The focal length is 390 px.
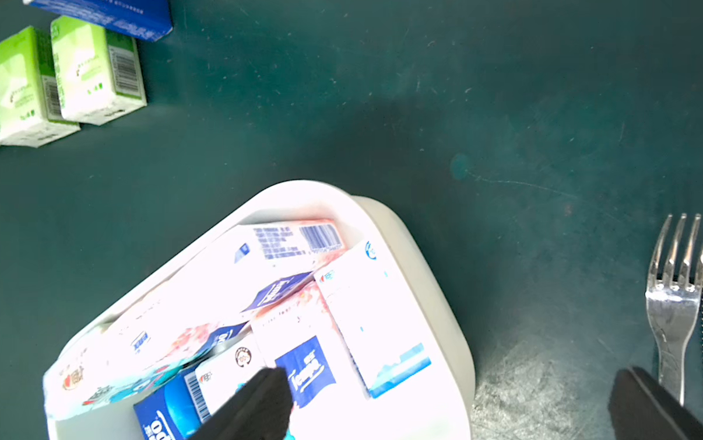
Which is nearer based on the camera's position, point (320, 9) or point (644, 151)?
point (644, 151)

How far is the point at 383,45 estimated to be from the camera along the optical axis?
24.9 centimetres

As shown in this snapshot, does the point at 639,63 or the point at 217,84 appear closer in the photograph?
the point at 639,63

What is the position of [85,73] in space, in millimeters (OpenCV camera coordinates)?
(-189, -102, 325)

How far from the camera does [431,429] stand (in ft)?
0.80

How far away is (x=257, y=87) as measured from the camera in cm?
29.6

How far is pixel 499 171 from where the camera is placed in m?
0.22

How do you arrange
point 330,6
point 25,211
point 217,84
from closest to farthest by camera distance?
point 330,6 → point 217,84 → point 25,211

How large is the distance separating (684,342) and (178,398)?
0.30m

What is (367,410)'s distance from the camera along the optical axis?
9.50 inches

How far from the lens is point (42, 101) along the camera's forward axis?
35.4cm

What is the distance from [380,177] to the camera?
25.4 cm

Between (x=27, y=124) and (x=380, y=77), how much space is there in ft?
0.93

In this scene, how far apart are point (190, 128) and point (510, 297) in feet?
0.85

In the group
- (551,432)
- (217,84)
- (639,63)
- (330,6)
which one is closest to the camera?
(639,63)

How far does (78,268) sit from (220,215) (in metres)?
0.15

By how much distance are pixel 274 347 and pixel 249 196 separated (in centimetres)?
10.2

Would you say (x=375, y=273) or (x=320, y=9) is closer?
(x=375, y=273)

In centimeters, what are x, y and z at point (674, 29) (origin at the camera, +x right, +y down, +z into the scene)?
(17.1, -9.4, 17.1)

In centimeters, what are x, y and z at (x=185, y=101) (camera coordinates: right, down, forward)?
(-12.3, -8.6, 32.7)

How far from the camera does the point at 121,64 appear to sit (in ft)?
1.07

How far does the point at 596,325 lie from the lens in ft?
0.66

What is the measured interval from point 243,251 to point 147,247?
6.98 inches
